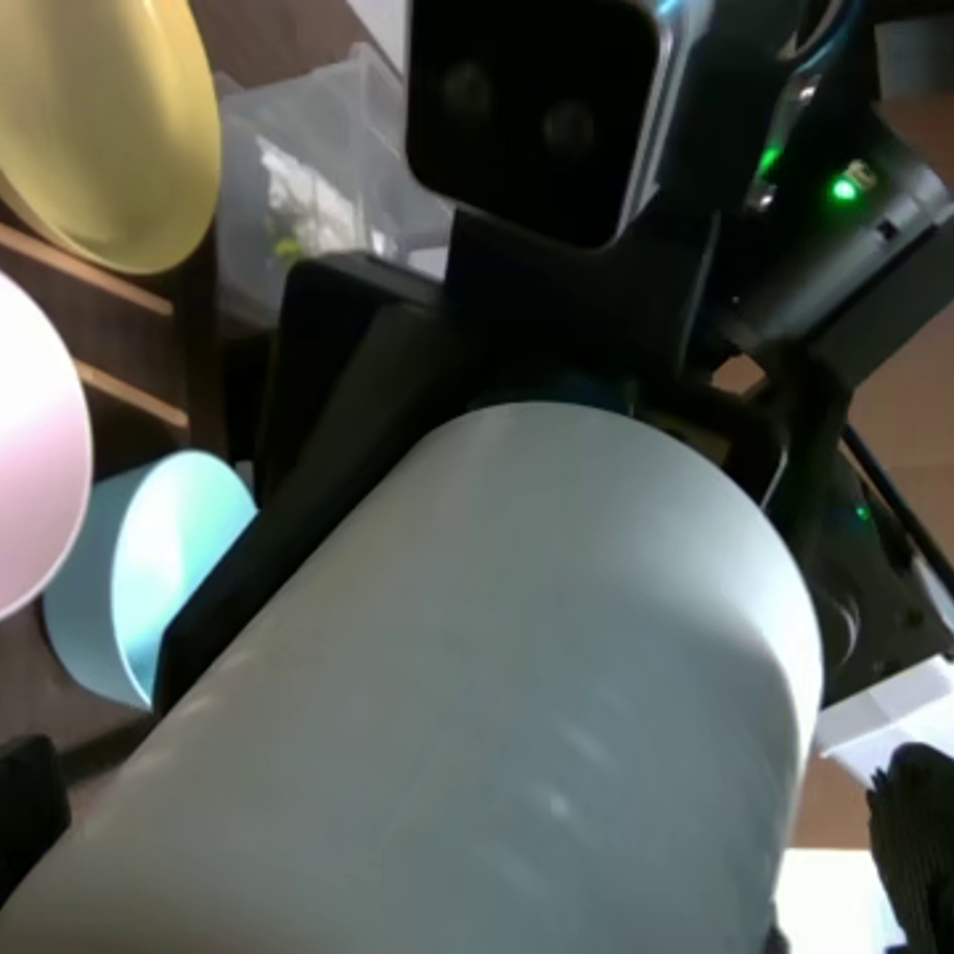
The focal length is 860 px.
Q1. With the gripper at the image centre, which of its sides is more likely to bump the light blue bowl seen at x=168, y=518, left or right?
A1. Left.

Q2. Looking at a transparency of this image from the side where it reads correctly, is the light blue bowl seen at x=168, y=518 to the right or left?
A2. Left.

